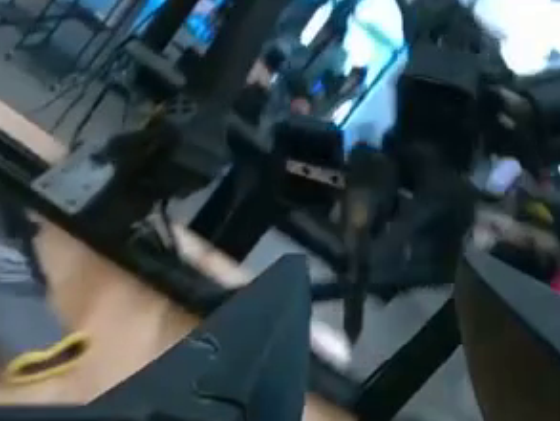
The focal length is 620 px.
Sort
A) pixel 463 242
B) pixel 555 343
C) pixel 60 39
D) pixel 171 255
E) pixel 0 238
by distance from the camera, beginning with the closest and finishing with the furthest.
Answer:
pixel 555 343 → pixel 463 242 → pixel 0 238 → pixel 171 255 → pixel 60 39

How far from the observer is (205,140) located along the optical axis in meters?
0.616

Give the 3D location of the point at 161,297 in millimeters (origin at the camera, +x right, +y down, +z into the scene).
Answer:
(-122, 90, 662)

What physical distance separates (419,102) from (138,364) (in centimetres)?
34.1

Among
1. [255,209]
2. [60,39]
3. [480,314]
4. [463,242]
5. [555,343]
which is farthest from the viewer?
[60,39]

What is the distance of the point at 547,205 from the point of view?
337 mm

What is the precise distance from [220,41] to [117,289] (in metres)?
0.264

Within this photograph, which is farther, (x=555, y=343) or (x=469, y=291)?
(x=469, y=291)

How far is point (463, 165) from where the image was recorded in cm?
34.8

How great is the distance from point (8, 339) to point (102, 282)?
0.167 m

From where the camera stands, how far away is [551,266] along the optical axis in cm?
33.6

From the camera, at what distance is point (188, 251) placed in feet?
2.506

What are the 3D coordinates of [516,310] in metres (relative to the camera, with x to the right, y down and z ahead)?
(0.031, 0.013, 0.078)

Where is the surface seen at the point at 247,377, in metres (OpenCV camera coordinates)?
(-0.003, 0.017, 0.064)

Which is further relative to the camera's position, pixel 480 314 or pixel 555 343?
pixel 480 314

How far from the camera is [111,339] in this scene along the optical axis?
0.553 m

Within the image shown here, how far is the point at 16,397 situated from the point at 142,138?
0.271m

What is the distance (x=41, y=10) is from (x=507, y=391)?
4532 millimetres

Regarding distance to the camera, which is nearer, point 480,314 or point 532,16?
point 480,314

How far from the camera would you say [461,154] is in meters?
0.353

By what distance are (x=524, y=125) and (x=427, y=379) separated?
0.398 m

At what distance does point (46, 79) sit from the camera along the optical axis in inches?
143.18

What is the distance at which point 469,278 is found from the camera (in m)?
0.095
